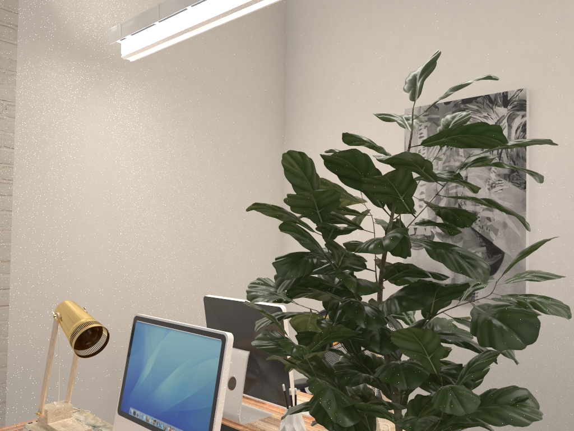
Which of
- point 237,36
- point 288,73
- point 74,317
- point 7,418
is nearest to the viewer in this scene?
point 74,317

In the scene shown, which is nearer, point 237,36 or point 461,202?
point 461,202

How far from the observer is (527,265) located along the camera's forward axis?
2681mm

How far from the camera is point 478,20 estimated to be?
2.93 m

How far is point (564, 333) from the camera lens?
101 inches

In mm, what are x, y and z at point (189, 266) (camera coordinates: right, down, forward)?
(-637, 280, 3235)

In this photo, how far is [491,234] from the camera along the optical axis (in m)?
2.79

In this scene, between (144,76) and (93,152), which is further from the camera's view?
(144,76)

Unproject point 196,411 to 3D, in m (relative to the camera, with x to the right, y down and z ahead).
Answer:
(-0.25, 0.53, 1.39)

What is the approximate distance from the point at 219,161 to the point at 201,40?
0.81 meters

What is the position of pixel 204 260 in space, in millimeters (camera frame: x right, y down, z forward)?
(-554, 247, 3328)

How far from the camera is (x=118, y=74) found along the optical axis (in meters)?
2.87

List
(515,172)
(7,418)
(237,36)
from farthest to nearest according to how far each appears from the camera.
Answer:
(237,36) → (515,172) → (7,418)

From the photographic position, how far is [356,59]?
11.5ft

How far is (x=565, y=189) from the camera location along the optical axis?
259cm

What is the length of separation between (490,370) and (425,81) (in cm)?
178

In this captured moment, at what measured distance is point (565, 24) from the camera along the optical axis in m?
2.62

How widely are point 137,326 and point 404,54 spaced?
2.49m

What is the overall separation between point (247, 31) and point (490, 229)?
220 cm

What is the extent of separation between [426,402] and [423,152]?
2.53 m

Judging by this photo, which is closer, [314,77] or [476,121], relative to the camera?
[476,121]

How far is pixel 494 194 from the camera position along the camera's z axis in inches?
110

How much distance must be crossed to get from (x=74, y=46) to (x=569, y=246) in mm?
2821
